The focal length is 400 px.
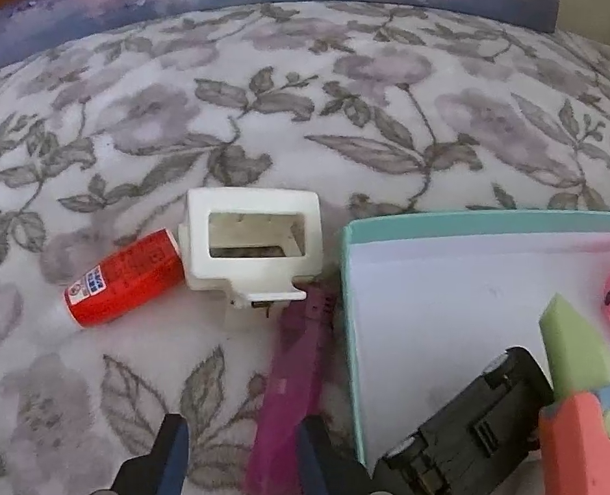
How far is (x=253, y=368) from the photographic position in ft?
0.481

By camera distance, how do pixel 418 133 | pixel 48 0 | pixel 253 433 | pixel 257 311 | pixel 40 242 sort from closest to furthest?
1. pixel 253 433
2. pixel 257 311
3. pixel 40 242
4. pixel 418 133
5. pixel 48 0

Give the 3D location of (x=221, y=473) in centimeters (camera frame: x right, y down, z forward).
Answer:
(-2.8, 8.1, 12.4)

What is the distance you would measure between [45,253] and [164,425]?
13.3 cm

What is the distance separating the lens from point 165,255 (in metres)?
0.153

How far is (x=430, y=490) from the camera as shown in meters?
0.100

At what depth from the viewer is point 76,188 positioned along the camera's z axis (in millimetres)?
198

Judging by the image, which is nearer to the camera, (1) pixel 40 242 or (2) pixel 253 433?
(2) pixel 253 433

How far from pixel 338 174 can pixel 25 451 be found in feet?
0.643

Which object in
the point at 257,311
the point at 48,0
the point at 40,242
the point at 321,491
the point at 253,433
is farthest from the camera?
the point at 48,0

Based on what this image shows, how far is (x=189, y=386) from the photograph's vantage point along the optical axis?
0.465ft

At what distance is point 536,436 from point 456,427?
0.105 feet

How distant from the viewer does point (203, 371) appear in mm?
145

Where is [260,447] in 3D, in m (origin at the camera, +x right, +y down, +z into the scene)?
(-0.014, 0.068, 0.124)

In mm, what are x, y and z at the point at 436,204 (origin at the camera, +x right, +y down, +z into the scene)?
(65, -23, 188)

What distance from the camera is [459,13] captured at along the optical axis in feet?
1.043

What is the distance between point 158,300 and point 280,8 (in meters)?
0.283

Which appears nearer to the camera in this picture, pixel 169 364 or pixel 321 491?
pixel 321 491

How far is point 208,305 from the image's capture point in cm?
16.0

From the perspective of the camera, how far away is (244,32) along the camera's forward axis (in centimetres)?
28.2

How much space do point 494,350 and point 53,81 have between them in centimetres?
36.3

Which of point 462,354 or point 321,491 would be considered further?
point 462,354

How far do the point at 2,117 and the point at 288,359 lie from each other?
12.25 inches
